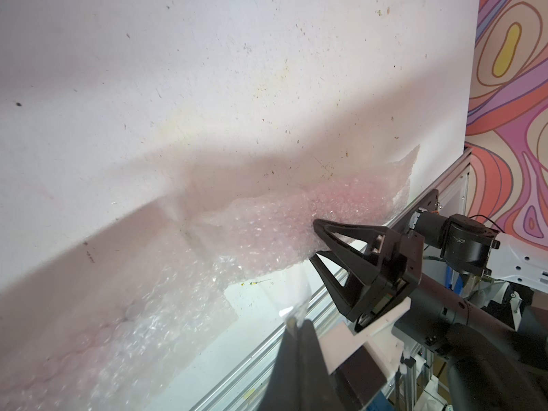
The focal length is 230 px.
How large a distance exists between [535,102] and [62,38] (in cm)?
75.8

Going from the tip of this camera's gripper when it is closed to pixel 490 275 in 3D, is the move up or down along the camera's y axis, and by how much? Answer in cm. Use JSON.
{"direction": "down", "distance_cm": 5.8}

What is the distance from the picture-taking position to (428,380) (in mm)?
808

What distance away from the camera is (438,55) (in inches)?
14.90

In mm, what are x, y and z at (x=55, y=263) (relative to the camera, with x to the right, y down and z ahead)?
(-154, 38, 180)

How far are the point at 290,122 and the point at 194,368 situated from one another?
0.914 feet

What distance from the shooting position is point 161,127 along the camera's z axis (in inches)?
7.53

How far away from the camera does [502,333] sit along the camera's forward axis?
0.588 feet

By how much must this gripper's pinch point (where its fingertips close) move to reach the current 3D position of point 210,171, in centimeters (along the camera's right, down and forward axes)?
(-6.7, -7.9, 12.5)

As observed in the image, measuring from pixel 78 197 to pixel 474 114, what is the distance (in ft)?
2.543

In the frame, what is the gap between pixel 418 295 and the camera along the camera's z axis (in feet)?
0.650

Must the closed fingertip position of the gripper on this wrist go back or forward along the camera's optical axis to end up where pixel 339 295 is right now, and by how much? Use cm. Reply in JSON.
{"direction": "forward", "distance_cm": 12.5}

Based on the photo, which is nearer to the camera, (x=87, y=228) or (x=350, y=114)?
(x=87, y=228)

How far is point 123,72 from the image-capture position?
0.171 meters

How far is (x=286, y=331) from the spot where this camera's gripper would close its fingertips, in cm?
1.1

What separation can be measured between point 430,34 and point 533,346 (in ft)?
1.370

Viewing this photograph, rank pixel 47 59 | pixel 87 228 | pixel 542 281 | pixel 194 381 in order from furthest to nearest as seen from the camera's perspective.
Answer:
pixel 542 281
pixel 194 381
pixel 87 228
pixel 47 59

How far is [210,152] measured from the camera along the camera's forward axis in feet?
0.710

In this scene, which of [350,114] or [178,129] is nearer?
[178,129]

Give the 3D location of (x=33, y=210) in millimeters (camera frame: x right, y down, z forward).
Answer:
(-157, 3, 167)

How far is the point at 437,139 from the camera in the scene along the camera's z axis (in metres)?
0.452

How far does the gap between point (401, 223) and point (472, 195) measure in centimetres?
38.3

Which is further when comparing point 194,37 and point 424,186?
point 424,186

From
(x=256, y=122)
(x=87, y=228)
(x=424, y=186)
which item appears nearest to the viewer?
(x=87, y=228)

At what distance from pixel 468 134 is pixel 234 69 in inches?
26.24

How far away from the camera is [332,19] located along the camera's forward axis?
0.815ft

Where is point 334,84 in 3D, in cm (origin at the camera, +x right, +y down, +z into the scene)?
(7.5, -13.8, 27.3)
